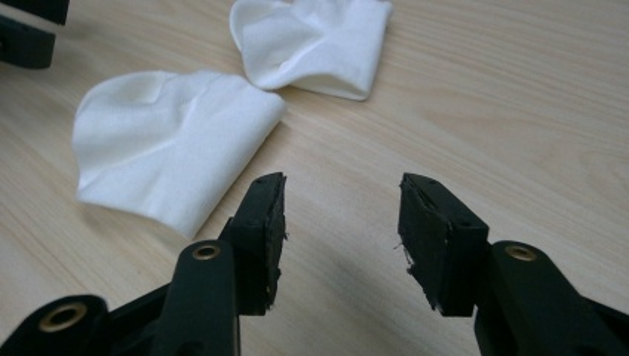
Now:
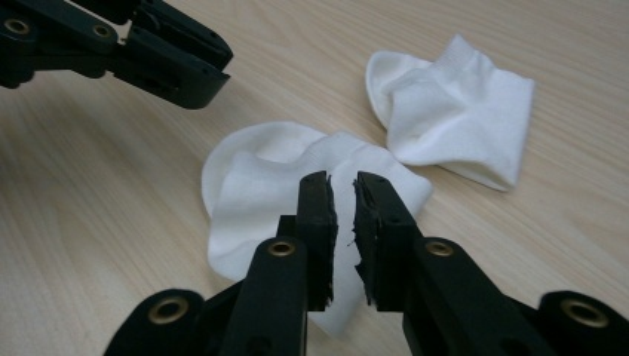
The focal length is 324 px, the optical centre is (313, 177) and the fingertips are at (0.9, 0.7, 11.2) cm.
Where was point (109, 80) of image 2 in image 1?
out of view
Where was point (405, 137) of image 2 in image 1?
[265, 66]
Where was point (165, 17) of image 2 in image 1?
out of view
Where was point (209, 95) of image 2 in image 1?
[48, 53]
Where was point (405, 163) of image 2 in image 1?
[264, 89]
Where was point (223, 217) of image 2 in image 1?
[83, 153]
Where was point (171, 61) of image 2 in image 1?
out of view
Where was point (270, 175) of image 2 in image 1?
[122, 108]
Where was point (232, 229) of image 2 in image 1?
[96, 163]
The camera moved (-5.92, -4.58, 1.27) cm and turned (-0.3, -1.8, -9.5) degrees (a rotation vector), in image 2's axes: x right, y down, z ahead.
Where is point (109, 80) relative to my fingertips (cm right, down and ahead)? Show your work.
In image 1: out of view, so can't triangulate
Depth ≈ 20.8 cm
Right of the camera ≈ -13.3 cm
Down from the camera ≈ -6.3 cm
From the fingertips = (right, down, depth) - fingertips = (-13.3, -6.3, 20.8) - (0.9, 0.7, 11.2) = (-14.2, -7.0, 9.6) cm
Between the fingers? no
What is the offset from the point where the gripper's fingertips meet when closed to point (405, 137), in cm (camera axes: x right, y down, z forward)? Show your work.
In image 1: (265, 66)
Lens distortion: small
With the camera's turn undone = (265, 66) rotated by (0.3, 1.8, 9.5) degrees = (294, 59)
Parallax in x = 294 - 405 = -111 px
Pixels from centre = 294 - 313 = -19 px
Depth = (focal length * move right - pixels from centre * move ahead) / parallax = (324 * (-5.92) - (-19) * 1.27) / (-111) = (-1918.08 - (-24.13)) / (-111) = -1893.95 / (-111) = 17.1 cm
Right of the camera = (x - centre x) * depth / focal length = (405 - 313) * 17.1 / 324 = 4.9 cm
Down from the camera = (y - centre y) * depth / focal length = (137 - 177) * 17.1 / 324 = -2.1 cm
From the fingertips = (right, down, depth) - fingertips = (4.9, -2.1, 17.1) - (0.9, 0.7, 11.2) = (4.0, -2.8, 5.9) cm
Between the fingers? no
